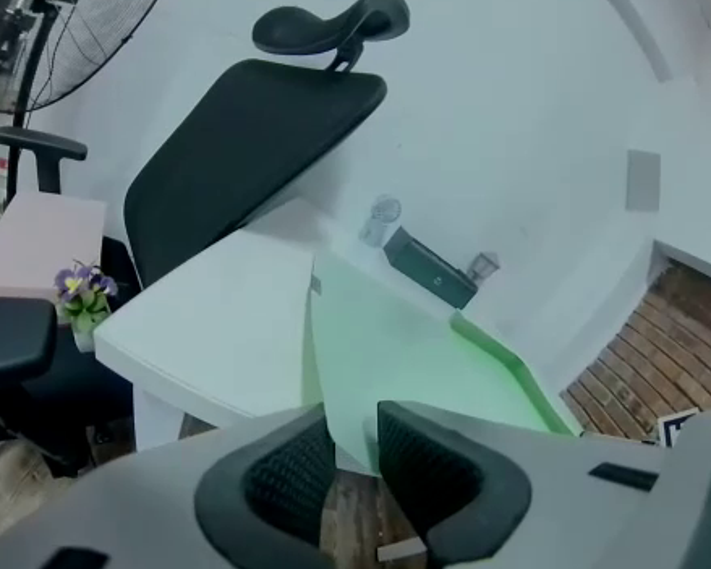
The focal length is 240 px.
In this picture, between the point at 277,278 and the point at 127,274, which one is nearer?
the point at 277,278

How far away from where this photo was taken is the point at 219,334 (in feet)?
0.444

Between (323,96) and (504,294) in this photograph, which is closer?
(323,96)

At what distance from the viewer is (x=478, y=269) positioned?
0.674 m

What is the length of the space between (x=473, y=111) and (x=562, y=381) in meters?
1.014

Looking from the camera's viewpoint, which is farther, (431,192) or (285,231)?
(431,192)

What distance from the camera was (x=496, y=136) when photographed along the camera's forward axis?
56.6cm

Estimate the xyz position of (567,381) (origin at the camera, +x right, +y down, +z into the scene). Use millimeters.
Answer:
(855, 390, 768)

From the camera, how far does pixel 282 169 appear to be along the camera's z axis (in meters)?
0.240

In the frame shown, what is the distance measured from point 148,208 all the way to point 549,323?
1.255 metres

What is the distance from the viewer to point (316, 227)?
46.2cm

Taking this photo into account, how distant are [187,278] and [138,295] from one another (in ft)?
0.131

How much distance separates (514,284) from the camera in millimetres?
756

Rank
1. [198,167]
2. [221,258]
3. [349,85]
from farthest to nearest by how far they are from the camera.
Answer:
[198,167], [349,85], [221,258]

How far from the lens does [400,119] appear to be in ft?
1.794

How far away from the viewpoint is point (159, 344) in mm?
105

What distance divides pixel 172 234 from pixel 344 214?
425mm

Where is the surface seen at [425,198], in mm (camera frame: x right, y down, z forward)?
(190, -234, 634)

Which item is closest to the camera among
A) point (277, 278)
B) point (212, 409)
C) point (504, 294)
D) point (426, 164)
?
point (212, 409)

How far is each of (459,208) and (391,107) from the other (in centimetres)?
32.5

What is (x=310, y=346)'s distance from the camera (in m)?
0.175

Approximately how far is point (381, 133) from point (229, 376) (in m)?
0.633

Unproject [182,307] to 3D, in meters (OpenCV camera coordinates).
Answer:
(-0.108, 0.014, 0.133)
